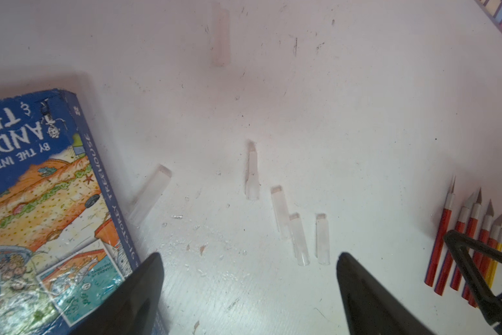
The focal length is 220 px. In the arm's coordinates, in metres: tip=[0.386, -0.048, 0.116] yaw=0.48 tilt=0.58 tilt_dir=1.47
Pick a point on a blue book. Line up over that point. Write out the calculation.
Blue book: at (21, 205)
Going straight down, the gripper lands at: (209, 206)
Gap right in the picture ≈ -0.115 m
Gap up in the picture ≈ 0.017 m
Picture right, in the arm's axes = (cos(yaw), sin(yaw)) = (cos(0.48), sin(0.48)) = (0.887, 0.462)
Picture up, in the arm's axes = (-sin(yaw), cos(yaw)) = (-0.462, 0.887)
Move = gap right × picture right + gap up × picture up = -0.115 × (0.887, 0.462) + 0.017 × (-0.462, 0.887) = (-0.110, -0.038) m
Target = tip + move = (0.386, -0.048) + (-0.110, -0.038) = (0.276, -0.086) m
Length of the move = √((-0.110)² + (-0.038)²) = 0.116 m
Lined up before moving (within 0.02 m)? 0.116 ≥ 0.02, so no
